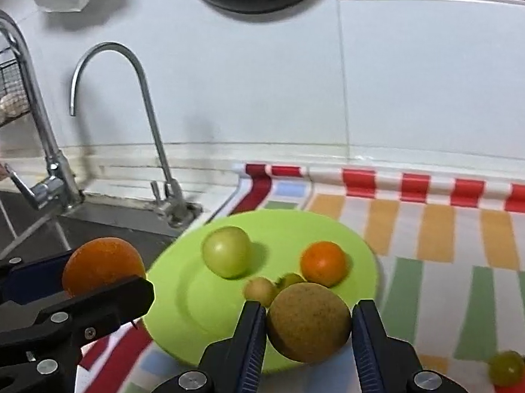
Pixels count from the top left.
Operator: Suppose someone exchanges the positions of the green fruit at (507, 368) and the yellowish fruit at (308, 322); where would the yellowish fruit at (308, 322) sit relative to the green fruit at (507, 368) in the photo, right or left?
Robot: right
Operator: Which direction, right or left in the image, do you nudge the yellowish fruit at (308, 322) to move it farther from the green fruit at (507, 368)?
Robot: left
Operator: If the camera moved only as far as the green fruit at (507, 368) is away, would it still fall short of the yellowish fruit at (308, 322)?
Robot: no
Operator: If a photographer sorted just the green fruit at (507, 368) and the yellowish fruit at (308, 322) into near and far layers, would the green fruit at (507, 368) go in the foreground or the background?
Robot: the background
